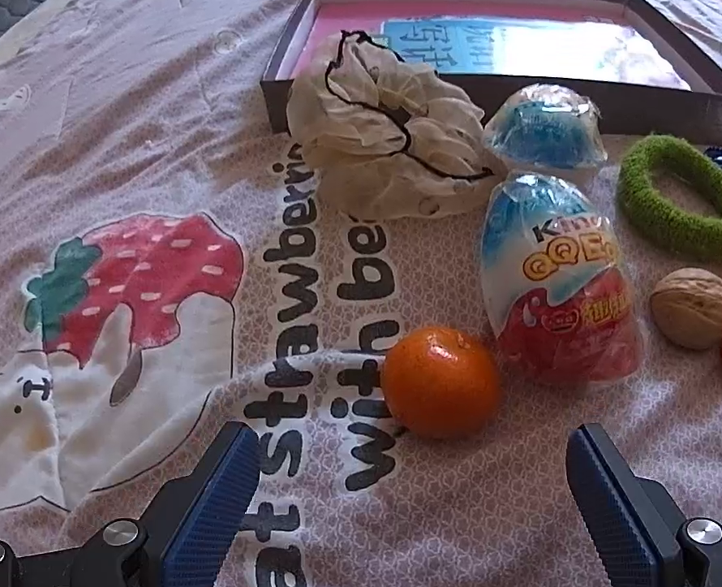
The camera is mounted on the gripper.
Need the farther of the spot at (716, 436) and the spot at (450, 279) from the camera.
The spot at (450, 279).

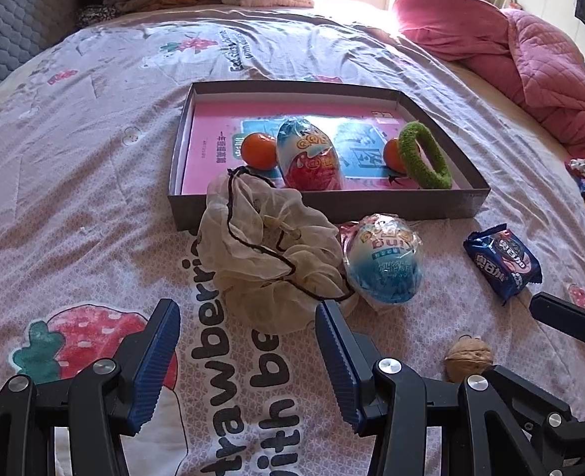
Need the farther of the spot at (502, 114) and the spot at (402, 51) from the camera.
The spot at (402, 51).

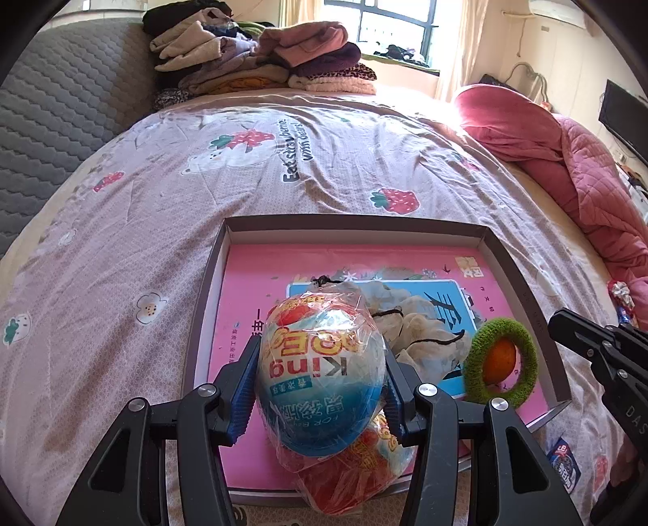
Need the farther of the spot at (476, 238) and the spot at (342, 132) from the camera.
The spot at (342, 132).

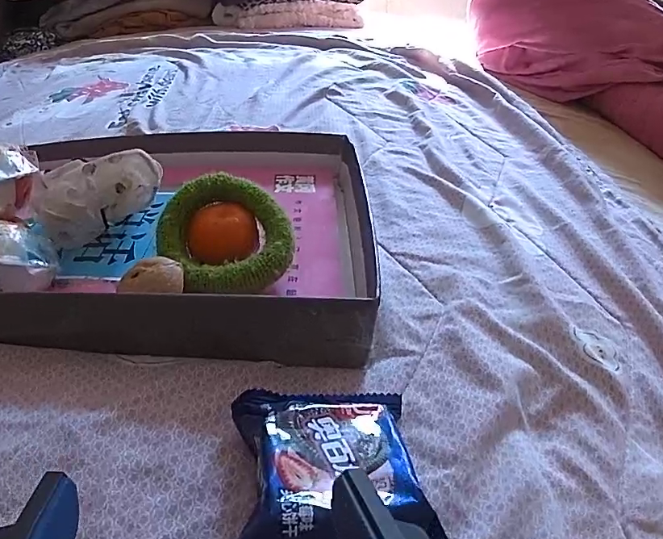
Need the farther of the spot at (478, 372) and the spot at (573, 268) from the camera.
The spot at (573, 268).

